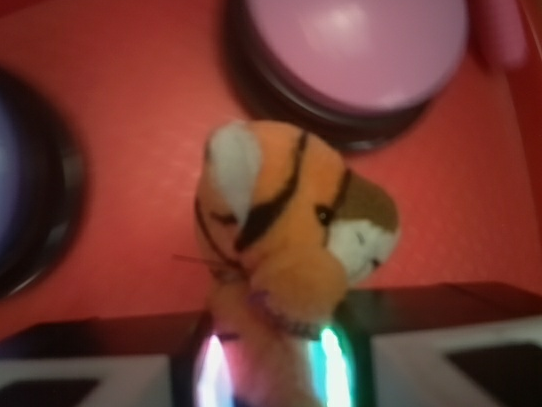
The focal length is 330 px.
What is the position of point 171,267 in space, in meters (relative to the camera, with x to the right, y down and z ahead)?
(-0.037, 0.024, 0.122)

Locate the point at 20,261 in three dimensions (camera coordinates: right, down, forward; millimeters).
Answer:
(-79, 18, 98)

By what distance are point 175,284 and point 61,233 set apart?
0.141 ft

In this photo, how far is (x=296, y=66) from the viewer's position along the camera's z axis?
0.096m

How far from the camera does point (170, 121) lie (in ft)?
0.400

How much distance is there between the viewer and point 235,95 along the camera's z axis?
125mm

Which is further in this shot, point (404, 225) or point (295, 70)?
point (404, 225)

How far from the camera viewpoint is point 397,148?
136 millimetres

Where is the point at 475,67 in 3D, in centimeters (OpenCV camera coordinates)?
(9.0, -6.0, 14.1)

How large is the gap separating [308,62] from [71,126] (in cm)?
8.5

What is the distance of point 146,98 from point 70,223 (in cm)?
5.3

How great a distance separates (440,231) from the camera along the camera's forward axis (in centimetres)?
13.9

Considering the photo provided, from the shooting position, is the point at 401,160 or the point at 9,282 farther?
the point at 401,160

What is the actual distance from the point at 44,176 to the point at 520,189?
0.628 feet

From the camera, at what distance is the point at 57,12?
0.380 feet

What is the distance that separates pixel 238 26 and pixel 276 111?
1.13 inches

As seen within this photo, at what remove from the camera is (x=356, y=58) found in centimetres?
9.6

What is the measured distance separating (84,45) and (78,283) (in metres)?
0.087

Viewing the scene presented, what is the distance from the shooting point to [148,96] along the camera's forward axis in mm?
121

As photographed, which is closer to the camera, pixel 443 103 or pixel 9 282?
pixel 9 282

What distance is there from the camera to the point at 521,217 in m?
0.146
